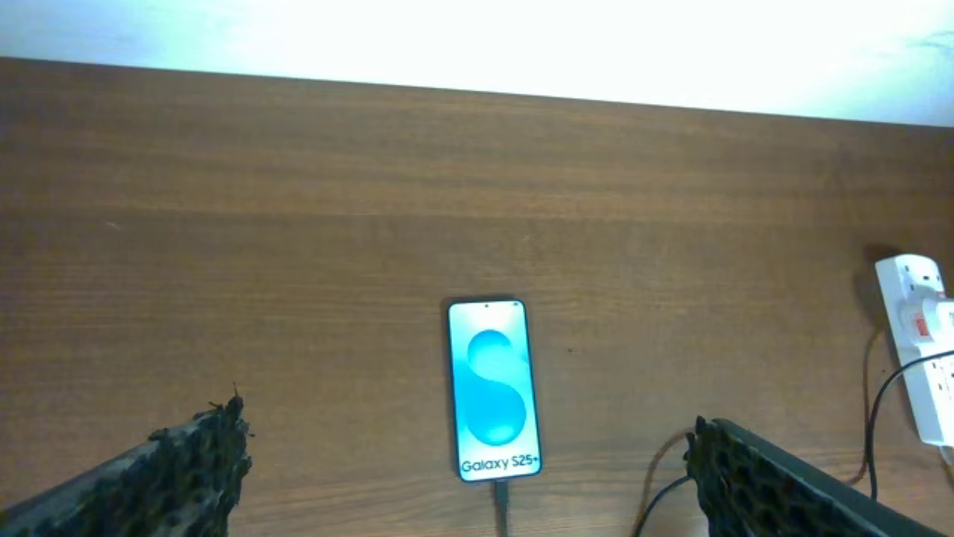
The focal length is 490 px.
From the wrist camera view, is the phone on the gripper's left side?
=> No.
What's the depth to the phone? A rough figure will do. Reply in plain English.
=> Maybe 45 cm.
